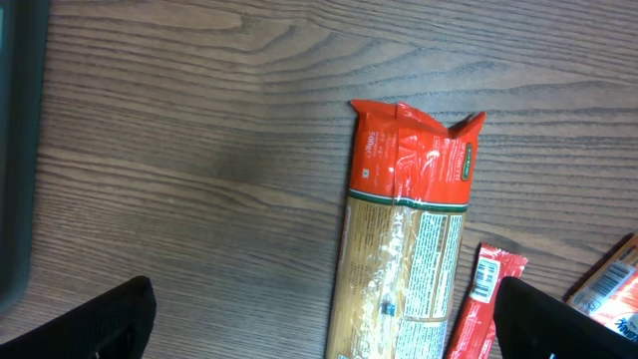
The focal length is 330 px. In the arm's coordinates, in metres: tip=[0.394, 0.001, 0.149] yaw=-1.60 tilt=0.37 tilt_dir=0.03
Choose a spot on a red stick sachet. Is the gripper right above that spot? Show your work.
Red stick sachet: at (501, 264)
Spot straight below the gripper: (324, 206)
Error right in the image: about 0.134 m
Error up in the image: about -0.042 m
Image right, in the arm's axes = (cos(yaw), sin(yaw)) = (cos(-1.60), sin(-1.60)) = (-0.029, -1.000)
Image up, in the arm's axes = (-sin(yaw), cos(yaw)) = (1.000, -0.029)
Move = error right * image right + error up * image up = 0.134 * (-0.029, -1.000) + (-0.042) * (1.000, -0.029) = (-0.046, -0.133) m
Goal = tip + move = (0.394, 0.001) + (-0.046, -0.133) = (0.348, -0.132) m
Distance to move = sqrt((-0.046)^2 + (-0.133)^2) = 0.141 m
Lined up (within 0.02 m)? 0.141 >= 0.02, so no
